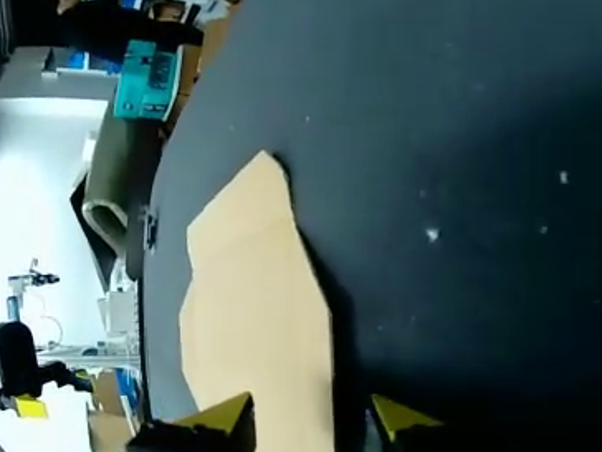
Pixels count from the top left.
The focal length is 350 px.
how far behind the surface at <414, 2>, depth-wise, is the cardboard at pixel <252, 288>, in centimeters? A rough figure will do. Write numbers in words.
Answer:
nine centimetres
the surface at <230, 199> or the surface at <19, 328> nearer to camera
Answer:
the surface at <230, 199>
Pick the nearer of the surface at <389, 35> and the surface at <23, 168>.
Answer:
the surface at <389, 35>
